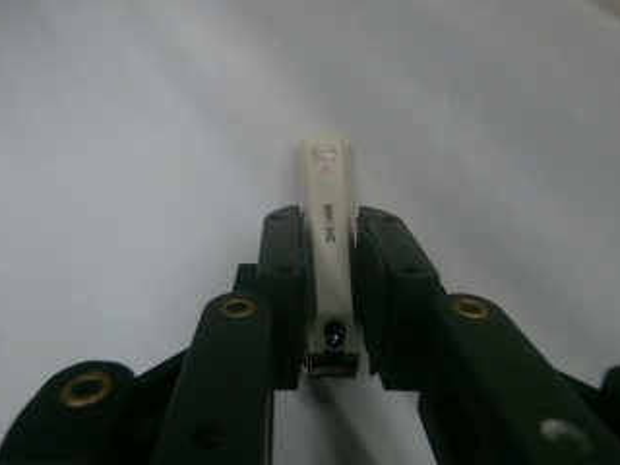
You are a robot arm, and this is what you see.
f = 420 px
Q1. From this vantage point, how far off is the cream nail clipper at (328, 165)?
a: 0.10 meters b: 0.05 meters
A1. a

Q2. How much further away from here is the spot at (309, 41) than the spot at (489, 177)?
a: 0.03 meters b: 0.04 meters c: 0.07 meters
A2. a

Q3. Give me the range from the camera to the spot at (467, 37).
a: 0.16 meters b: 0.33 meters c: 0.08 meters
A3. a

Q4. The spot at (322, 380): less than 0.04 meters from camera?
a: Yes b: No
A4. b

